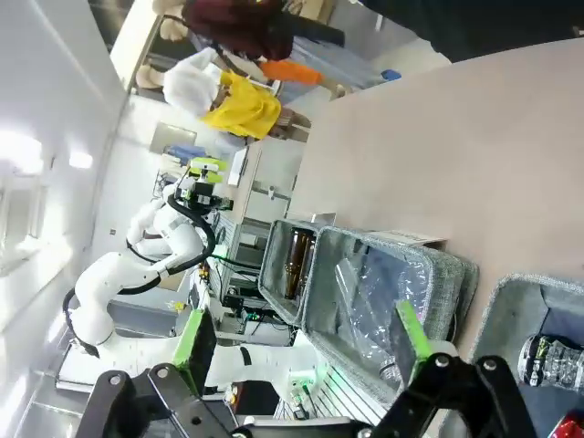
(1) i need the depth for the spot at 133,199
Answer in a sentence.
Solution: I'd say 16.0 feet.
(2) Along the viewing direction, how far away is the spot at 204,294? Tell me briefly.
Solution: 7.8 feet.
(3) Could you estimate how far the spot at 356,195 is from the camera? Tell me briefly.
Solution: 2.4 feet or so.
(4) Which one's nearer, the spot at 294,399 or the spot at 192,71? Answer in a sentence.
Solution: The nearer one is the spot at 294,399.
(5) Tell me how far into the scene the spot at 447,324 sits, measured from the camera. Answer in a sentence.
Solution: The camera is 1.2 feet from the spot at 447,324.
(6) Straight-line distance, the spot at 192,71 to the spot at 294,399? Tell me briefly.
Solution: Somewhere around 6.5 feet.
